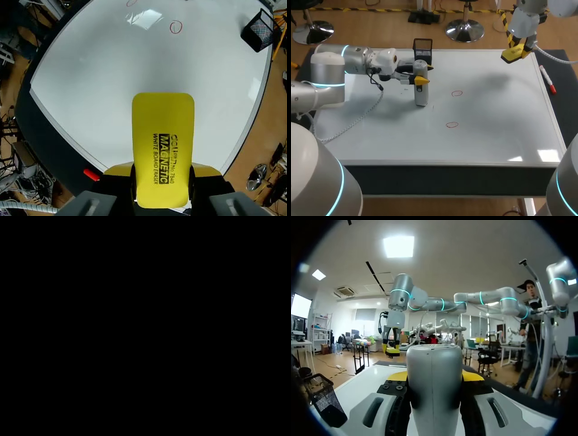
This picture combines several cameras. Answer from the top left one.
<question>Which object has the greater depth, the spot at (194, 30) or the yellow eraser located at (162, 149)?</question>
<answer>spot at (194, 30)</answer>
<question>Can you tell how far the spot at (263, 59) is from the camera in cm? Just the number.</question>
<answer>21.1</answer>
<question>what is distance between the spot at (168, 166) and the yellow eraser located at (162, 149)
Use cm. Just the number.</question>
<answer>1.4</answer>
<question>is the spot at (190, 99) closer than 5.7 centimetres to the camera
Return a boolean.</question>
<answer>False</answer>
<question>How much further from the camera does the spot at (94, 13) appear to be than the spot at (143, 204) in cm? Just the number.</question>
<answer>18.3</answer>
